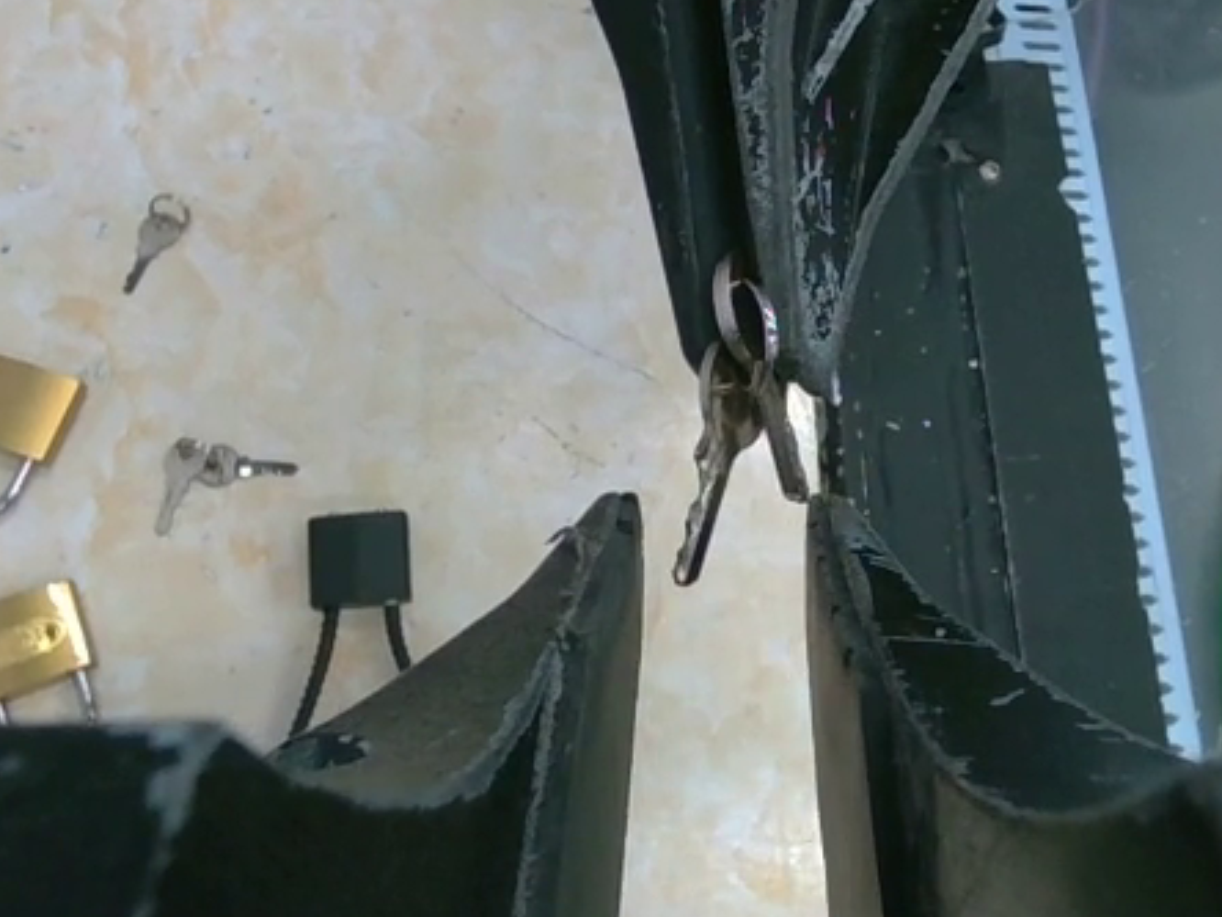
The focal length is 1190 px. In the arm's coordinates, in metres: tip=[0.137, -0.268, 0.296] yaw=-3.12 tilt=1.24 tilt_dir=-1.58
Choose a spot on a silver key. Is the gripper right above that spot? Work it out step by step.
Silver key: at (172, 216)
Spot straight below the gripper: (661, 726)
Gap right in the picture ≈ -0.191 m
Gap up in the picture ≈ 0.184 m
Picture right, in the arm's axes = (cos(yaw), sin(yaw)) = (cos(-3.12), sin(-3.12)) = (-1.000, -0.022)
Picture up, in the arm's axes = (-sin(yaw), cos(yaw)) = (0.022, -1.000)
Move = gap right × picture right + gap up × picture up = -0.191 × (-1.000, -0.022) + 0.184 × (0.022, -1.000) = (0.195, -0.180) m
Target = tip + move = (0.137, -0.268) + (0.195, -0.180) = (0.332, -0.448) m
Length of the move = √(0.195² + (-0.180)²) = 0.265 m
Lined up (within 0.02 m)? 0.265 ≥ 0.02, so no
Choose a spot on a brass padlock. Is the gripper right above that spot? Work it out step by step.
Brass padlock: at (17, 403)
Spot straight below the gripper: (661, 726)
Gap right in the picture ≈ -0.226 m
Gap up in the picture ≈ 0.103 m
Picture right, in the arm's axes = (cos(yaw), sin(yaw)) = (cos(-3.12), sin(-3.12)) = (-1.000, -0.022)
Picture up, in the arm's axes = (-sin(yaw), cos(yaw)) = (0.022, -1.000)
Move = gap right × picture right + gap up × picture up = -0.226 × (-1.000, -0.022) + 0.103 × (0.022, -1.000) = (0.228, -0.098) m
Target = tip + move = (0.137, -0.268) + (0.228, -0.098) = (0.365, -0.366) m
Length of the move = √(0.228² + (-0.098)²) = 0.248 m
Lined up (within 0.02 m)? 0.248 ≥ 0.02, so no
